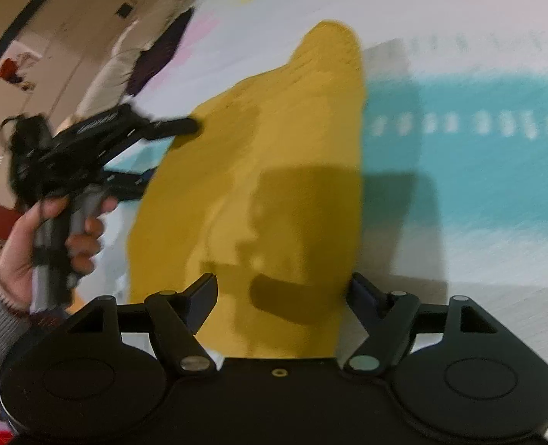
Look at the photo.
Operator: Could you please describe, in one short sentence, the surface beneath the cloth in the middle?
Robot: The cloth is over a pale surface with teal bands.
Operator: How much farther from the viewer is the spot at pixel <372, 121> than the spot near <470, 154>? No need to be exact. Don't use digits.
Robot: forty-nine millimetres
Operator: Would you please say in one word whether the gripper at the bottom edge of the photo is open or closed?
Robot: Open
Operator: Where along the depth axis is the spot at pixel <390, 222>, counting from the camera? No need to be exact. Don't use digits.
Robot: one hundred sixty-one millimetres
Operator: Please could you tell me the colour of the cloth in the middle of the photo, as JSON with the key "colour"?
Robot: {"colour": "yellow"}
